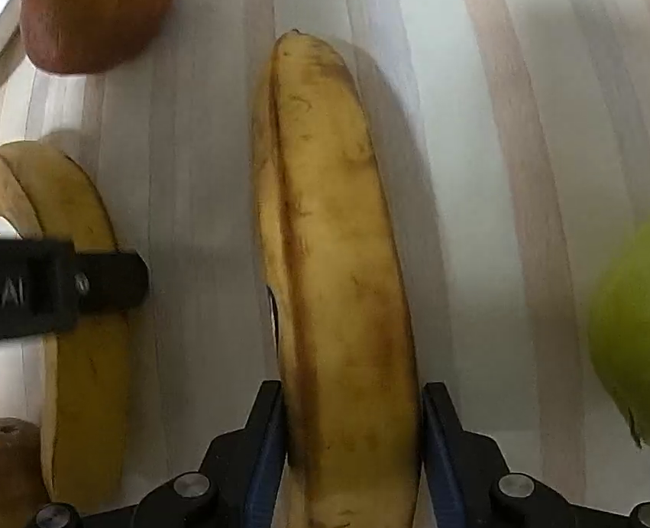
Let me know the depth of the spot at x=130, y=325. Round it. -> Estimated at 0.15 m.
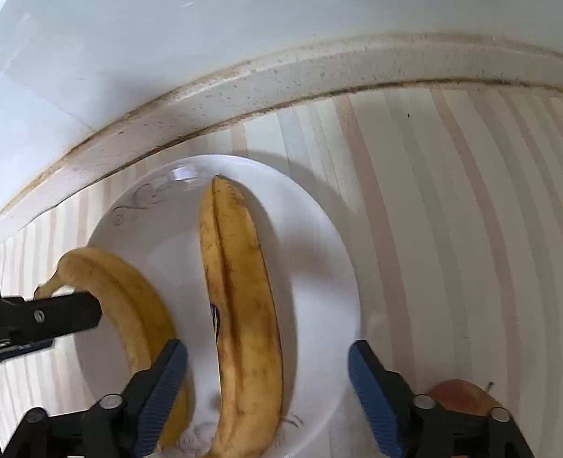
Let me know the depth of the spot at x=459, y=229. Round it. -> Estimated at 0.16 m.
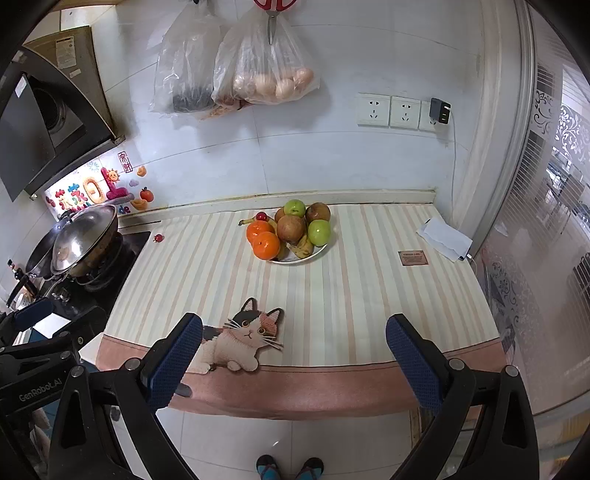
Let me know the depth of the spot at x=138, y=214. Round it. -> Estimated at 0.74 m.
